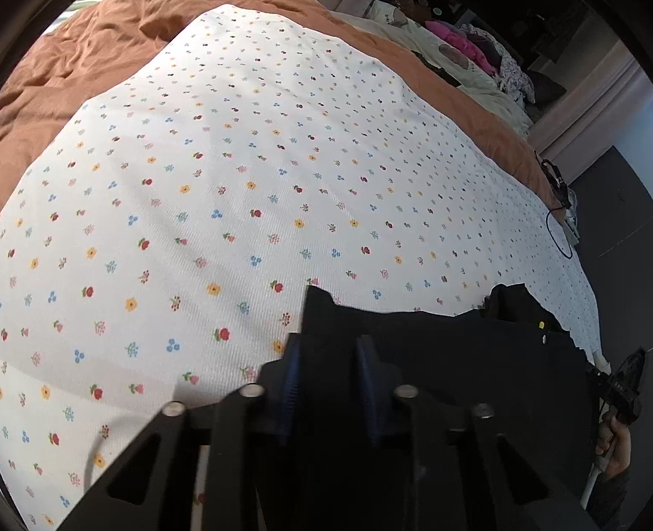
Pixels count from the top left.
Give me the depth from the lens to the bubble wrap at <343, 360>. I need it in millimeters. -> Not visible
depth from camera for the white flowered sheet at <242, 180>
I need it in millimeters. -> ~168 mm
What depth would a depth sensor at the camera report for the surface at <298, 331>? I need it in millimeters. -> ~133 mm
